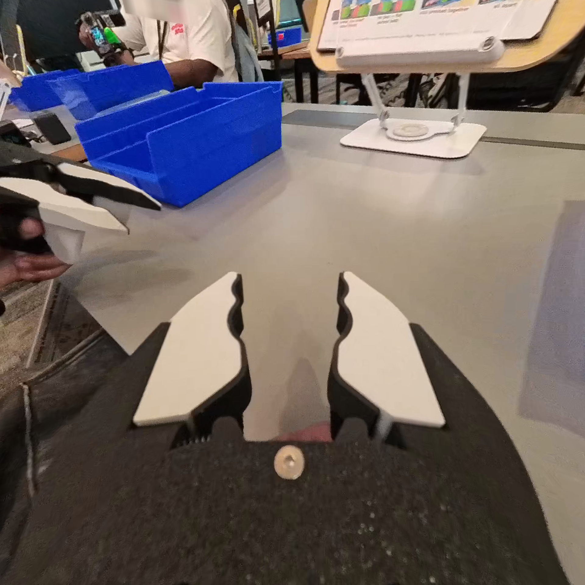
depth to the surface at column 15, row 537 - 163 mm
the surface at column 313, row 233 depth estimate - 298 mm
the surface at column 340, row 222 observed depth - 306 mm
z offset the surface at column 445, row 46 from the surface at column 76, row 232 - 91 mm
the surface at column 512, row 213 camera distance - 279 mm
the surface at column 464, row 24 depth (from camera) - 291 mm
